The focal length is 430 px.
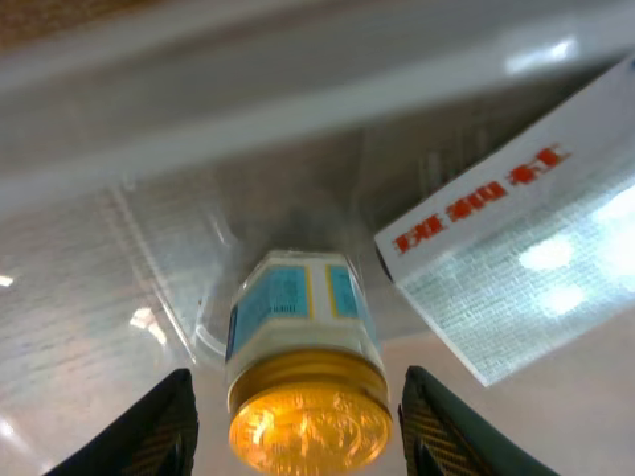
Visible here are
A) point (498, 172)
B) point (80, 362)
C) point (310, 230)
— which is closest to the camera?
point (498, 172)

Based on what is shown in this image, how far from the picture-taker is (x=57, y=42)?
0.103 metres

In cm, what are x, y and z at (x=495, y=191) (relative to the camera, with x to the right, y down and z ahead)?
(4.3, -1.1, 10.7)

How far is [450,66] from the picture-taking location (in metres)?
0.114

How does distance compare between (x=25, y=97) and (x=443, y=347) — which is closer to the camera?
(x=25, y=97)

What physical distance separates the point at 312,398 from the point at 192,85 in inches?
3.25

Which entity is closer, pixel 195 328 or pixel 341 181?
pixel 341 181

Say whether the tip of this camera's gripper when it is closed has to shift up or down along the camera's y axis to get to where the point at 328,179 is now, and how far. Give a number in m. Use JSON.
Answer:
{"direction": "up", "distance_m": 0.051}

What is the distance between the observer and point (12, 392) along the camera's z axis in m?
0.161

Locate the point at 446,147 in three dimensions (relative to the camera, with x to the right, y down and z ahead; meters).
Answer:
(0.037, -0.026, 0.125)

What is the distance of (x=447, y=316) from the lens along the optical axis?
113 mm

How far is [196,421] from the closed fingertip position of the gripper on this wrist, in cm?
2.4

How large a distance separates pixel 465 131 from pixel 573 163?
32 millimetres

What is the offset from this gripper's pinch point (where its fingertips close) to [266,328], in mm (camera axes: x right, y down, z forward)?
(-8, -13, 6)

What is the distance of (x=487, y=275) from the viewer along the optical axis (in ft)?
0.349

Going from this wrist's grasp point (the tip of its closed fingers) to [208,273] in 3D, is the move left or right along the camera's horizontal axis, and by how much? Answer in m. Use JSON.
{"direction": "left", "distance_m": 0.032}

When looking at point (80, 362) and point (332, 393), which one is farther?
point (80, 362)

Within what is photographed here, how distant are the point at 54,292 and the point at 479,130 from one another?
14.3 cm

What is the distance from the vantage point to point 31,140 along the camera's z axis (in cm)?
11.4

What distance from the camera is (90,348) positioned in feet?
0.500

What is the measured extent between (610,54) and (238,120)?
10.1cm

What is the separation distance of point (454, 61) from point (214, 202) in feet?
0.252

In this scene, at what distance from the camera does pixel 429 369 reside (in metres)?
0.174

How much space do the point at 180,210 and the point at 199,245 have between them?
13 millimetres

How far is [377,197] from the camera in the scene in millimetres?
132

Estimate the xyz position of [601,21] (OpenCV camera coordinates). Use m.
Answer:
(0.072, -0.055, 0.111)

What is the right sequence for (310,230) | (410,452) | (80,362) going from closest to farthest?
(410,452) → (310,230) → (80,362)
